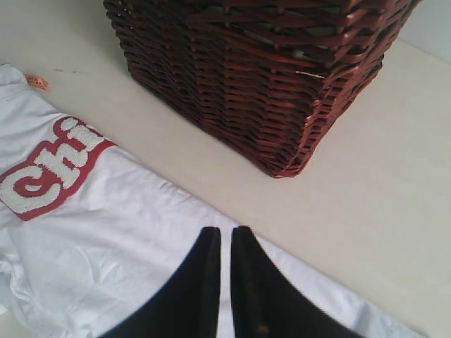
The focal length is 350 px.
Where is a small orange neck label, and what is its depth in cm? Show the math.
Pixel: (37, 82)
Endpoints: (25, 77), (49, 86)
Size in the image = √((49 − 25)² + (86 − 77)²) = 26 px
Real size ≈ 3.4 cm
Depth = focal length × real size ÷ size in the image = 350 × 3.4 ÷ 26 = 45.8 cm
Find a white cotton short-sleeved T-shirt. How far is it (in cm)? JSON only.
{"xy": [141, 240], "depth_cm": 38.1}
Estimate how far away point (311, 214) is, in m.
0.396
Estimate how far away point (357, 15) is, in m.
0.196
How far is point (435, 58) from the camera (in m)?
0.493
